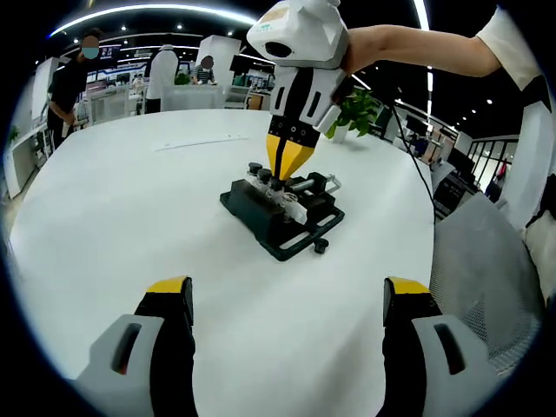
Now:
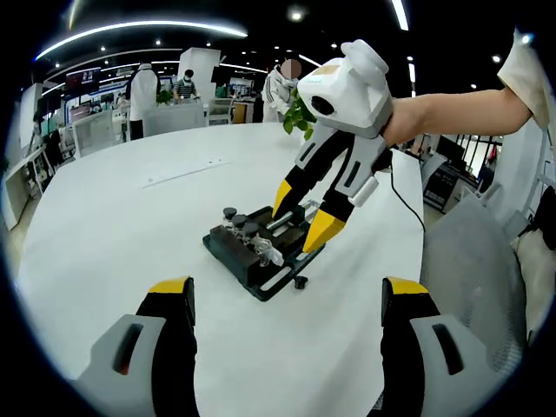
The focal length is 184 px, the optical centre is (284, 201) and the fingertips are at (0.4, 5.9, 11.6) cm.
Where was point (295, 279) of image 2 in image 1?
[316, 242]
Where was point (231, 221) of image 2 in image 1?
[256, 175]
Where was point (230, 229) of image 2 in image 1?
[254, 183]
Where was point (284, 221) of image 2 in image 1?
[305, 188]
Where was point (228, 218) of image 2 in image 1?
[253, 172]
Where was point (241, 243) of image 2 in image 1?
[265, 196]
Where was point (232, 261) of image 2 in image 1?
[252, 214]
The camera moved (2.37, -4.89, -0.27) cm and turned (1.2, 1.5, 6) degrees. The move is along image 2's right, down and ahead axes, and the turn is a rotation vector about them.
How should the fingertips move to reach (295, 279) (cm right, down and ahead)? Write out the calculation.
Match in image 1: (316, 242)
Lens distortion: too large to triangulate
Depth by eye: about 22.1 cm
Right of the camera: about 1.4 cm
Down from the camera: about 10.0 cm
Offset = (right, down, depth) - fingertips = (1.4, 10.0, 22.1) - (0.4, 5.9, 11.6) = (1.0, 4.1, 10.5) cm
Between the fingers? no
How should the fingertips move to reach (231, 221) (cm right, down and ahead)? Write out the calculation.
Match in image 1: (256, 175)
Lens distortion: small
Without the rotation = (256, 175) rotated by (-1.2, -1.5, -6) degrees = (249, 182)
Parallax in y = 182 - 221 = -39 px
Pixels from centre = 182 - 201 = -19 px
Depth = (focal length * move down - pixels from centre * move ahead) / parallax = (184 * (-4.89) - (-19) * (-0.27)) / (-39) = (-899.76 - 5.13) / (-39) = -904.89 / (-39) = 23.2 cm
Right of the camera: about -6.9 cm
Down from the camera: about 2.7 cm
Offset = (right, down, depth) - fingertips = (-6.9, 2.7, 23.2) - (0.4, 5.9, 11.6) = (-7.3, -3.2, 11.6) cm
Between the fingers? no
